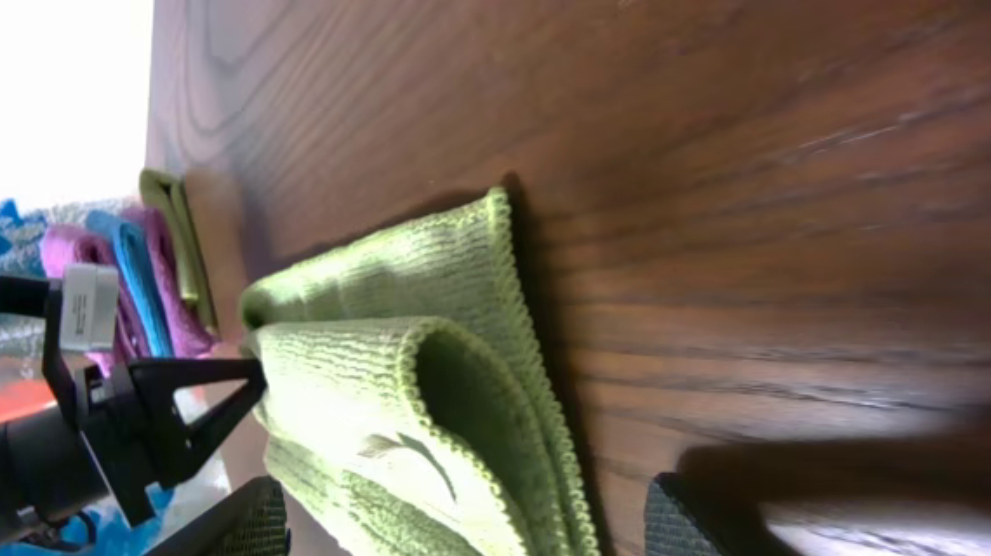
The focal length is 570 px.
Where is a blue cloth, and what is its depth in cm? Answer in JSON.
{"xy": [106, 225], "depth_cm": 52.1}
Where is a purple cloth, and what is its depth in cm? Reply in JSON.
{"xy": [192, 341], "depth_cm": 54.4}
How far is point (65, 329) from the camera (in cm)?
27.2
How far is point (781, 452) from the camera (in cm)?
7.2
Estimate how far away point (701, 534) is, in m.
0.07
